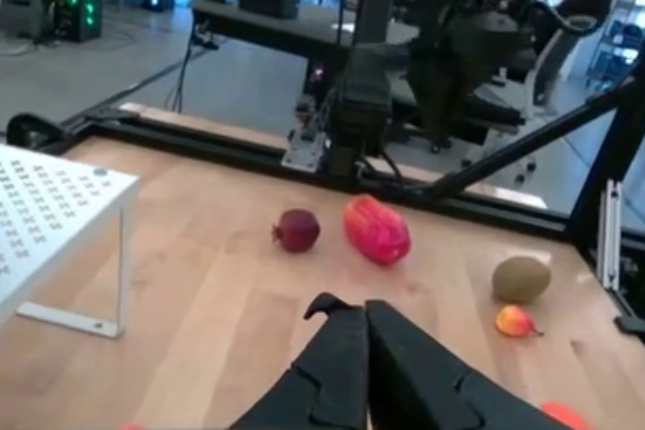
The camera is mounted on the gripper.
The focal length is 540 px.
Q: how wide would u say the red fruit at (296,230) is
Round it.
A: Looks like 5 cm.
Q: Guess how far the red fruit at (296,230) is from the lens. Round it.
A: About 59 cm from the camera.
